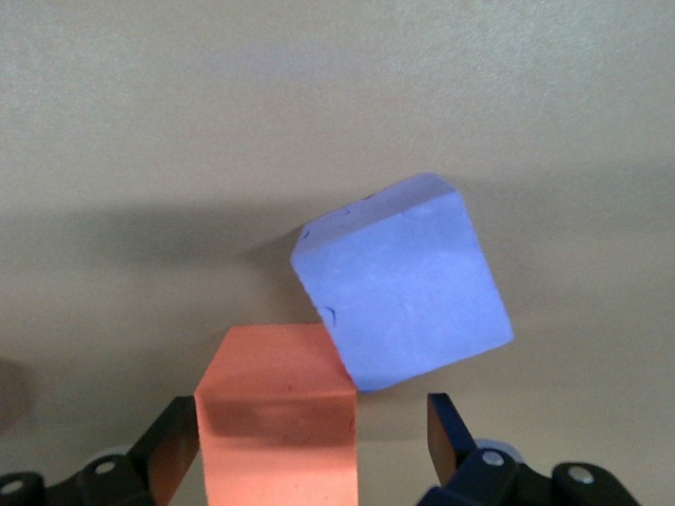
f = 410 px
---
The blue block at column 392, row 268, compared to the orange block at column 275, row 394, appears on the right side in the image.
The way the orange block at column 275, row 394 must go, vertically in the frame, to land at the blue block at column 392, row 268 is up.
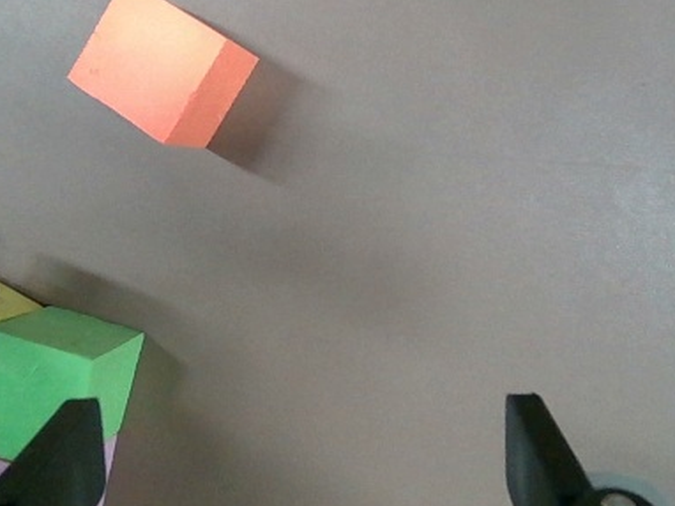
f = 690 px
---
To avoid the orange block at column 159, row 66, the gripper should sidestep right.
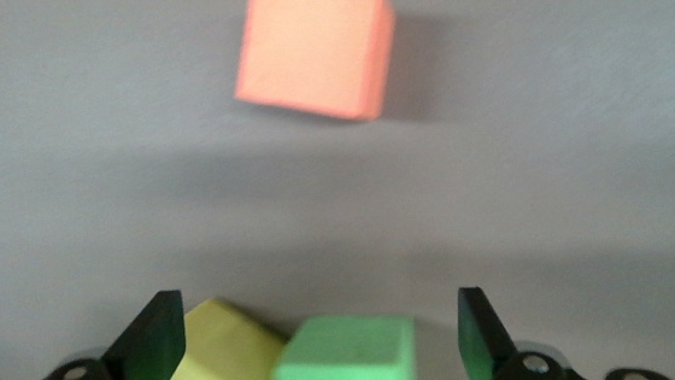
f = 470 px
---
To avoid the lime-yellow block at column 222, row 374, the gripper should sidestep right.
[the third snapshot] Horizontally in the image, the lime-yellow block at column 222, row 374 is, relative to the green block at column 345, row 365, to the left.
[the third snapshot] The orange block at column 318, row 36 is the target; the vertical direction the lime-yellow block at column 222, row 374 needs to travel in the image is up.
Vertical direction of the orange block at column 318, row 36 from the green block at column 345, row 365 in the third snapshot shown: up
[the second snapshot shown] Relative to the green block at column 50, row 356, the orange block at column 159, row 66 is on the right in the image.
